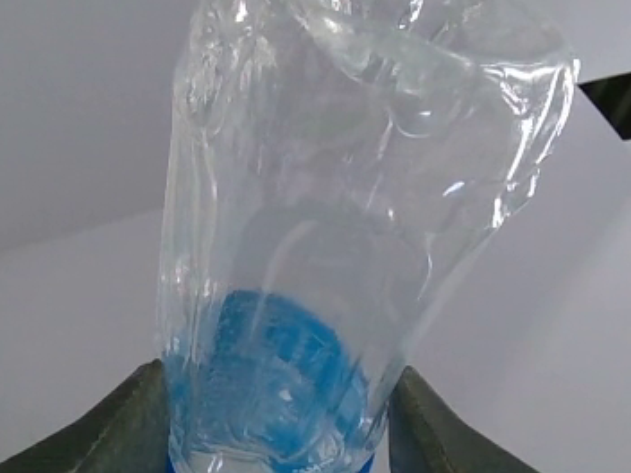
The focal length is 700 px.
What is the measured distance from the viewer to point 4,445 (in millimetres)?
794

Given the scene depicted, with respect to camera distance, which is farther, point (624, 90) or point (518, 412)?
point (624, 90)

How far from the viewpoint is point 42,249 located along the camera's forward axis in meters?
0.929

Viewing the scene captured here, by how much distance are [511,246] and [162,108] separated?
0.475m

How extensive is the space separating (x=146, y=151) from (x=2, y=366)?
316mm

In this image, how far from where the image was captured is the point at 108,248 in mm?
929

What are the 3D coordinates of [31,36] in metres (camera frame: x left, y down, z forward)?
(0.267, -0.187, 0.671)

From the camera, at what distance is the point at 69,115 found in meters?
0.767

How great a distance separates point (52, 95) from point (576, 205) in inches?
26.56

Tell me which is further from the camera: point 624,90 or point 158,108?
point 624,90

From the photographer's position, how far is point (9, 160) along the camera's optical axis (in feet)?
2.591

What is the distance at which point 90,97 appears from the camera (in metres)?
0.756

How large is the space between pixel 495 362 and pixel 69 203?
0.564 meters

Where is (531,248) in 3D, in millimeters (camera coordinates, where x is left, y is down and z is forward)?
(-284, 16, 927)

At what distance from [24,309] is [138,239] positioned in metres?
0.170

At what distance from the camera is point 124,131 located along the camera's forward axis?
81.6cm

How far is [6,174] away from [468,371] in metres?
0.587

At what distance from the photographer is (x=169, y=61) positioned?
0.753 metres

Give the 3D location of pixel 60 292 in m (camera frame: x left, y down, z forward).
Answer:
(0.328, 0.073, 0.896)

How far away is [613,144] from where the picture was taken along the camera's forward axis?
1.017 m
